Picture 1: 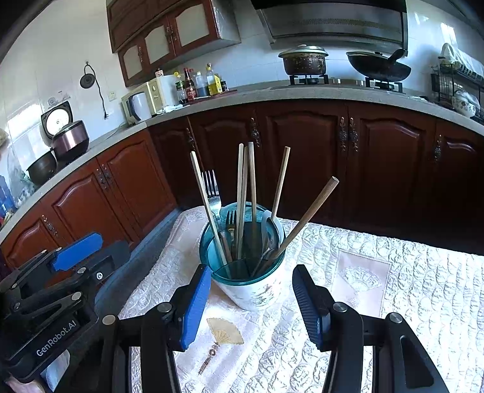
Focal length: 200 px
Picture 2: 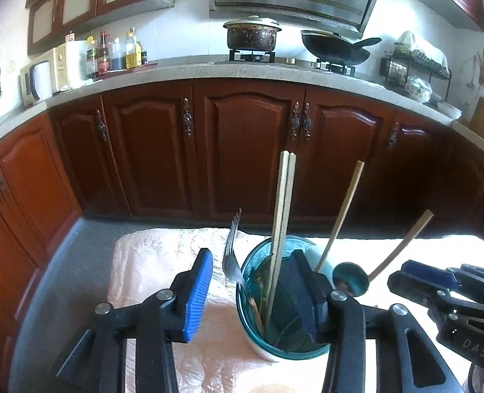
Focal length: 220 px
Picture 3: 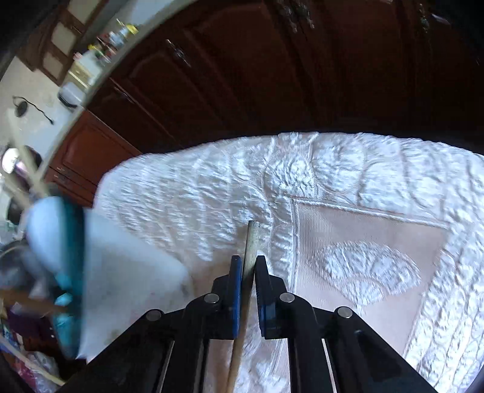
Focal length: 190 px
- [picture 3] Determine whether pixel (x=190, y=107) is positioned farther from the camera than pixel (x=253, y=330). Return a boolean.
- true
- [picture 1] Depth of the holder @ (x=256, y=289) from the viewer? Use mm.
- It's about 230 mm away.
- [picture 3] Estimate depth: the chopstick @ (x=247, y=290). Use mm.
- Estimated at 110 mm.
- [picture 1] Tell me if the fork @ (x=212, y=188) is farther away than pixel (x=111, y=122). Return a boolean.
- false
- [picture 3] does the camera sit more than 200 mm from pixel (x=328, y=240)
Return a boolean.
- false
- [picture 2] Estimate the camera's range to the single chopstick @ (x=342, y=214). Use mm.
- The single chopstick @ (x=342, y=214) sits about 183 mm away.
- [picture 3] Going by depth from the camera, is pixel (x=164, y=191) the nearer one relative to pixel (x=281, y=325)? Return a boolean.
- false
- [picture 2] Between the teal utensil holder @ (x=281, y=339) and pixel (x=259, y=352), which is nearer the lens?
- The teal utensil holder @ (x=281, y=339) is closest.
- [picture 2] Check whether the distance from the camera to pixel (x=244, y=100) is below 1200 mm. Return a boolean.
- true
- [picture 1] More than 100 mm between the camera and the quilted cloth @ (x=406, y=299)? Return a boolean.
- true
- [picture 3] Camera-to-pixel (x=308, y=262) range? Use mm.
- Somewhere near 111 mm.
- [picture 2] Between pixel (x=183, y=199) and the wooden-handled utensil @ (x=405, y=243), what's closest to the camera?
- That's the wooden-handled utensil @ (x=405, y=243).
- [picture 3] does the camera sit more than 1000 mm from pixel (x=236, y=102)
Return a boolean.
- false
